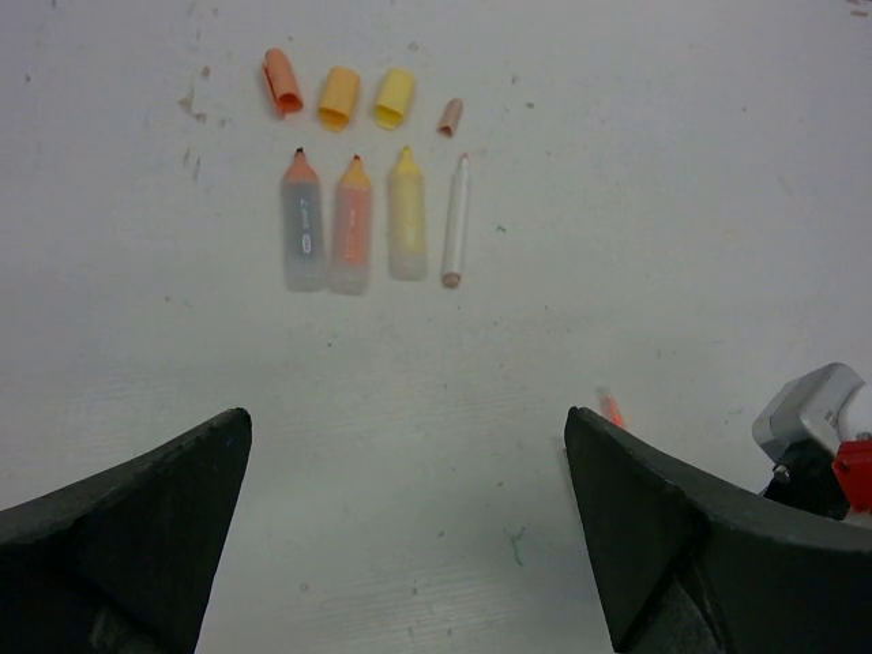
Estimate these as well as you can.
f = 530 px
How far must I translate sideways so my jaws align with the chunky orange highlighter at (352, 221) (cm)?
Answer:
5.3 cm to the left
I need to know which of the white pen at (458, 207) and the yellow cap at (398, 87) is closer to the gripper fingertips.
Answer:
the white pen
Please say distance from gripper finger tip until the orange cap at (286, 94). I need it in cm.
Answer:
~31.3 cm
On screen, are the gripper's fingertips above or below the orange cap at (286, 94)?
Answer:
below
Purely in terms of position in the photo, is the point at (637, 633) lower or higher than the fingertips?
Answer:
lower
